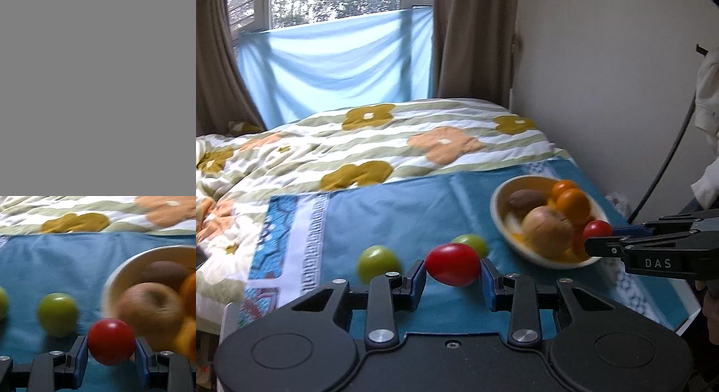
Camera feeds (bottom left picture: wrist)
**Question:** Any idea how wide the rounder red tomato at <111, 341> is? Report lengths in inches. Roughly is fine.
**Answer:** about 1 in

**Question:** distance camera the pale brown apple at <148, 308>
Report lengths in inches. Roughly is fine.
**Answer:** about 9 in

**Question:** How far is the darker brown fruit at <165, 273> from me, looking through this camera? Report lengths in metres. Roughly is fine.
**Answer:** about 0.31 m

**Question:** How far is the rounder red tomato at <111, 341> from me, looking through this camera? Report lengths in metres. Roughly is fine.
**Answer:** about 0.13 m

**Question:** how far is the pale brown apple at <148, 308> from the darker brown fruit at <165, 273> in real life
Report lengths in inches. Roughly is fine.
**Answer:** about 4 in

